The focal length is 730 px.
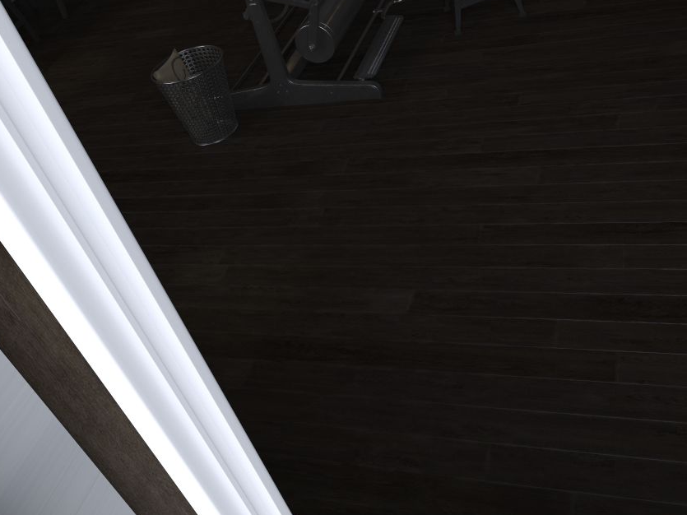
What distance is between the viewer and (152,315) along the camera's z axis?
236 mm

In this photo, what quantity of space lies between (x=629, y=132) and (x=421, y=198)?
0.82 m

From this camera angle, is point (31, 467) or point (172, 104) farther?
point (172, 104)

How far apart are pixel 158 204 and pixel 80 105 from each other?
1440 mm

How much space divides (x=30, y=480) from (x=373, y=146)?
8.39 ft

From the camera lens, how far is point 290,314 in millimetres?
2455

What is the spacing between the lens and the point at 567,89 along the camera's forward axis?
306 centimetres

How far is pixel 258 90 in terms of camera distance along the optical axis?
3.58 m

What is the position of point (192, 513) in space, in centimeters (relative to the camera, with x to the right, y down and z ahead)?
(-20, 35, 100)

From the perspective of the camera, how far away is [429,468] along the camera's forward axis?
189 centimetres

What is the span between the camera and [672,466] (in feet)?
5.67

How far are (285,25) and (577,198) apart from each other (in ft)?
8.17

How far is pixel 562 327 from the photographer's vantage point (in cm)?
212

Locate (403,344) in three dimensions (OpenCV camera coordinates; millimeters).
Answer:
(183, 264, 2225)

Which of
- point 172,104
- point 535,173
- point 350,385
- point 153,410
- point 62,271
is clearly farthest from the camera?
point 172,104

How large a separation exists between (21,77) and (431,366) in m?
2.01

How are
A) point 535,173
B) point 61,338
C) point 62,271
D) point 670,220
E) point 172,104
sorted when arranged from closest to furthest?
1. point 62,271
2. point 61,338
3. point 670,220
4. point 535,173
5. point 172,104

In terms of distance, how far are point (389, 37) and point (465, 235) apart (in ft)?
5.25

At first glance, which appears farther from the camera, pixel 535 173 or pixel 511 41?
pixel 511 41

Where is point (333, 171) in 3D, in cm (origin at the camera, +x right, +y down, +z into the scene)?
(-4, -36, 304)

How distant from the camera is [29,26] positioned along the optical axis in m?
5.30

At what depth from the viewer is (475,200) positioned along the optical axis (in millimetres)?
2659

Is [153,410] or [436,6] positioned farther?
[436,6]
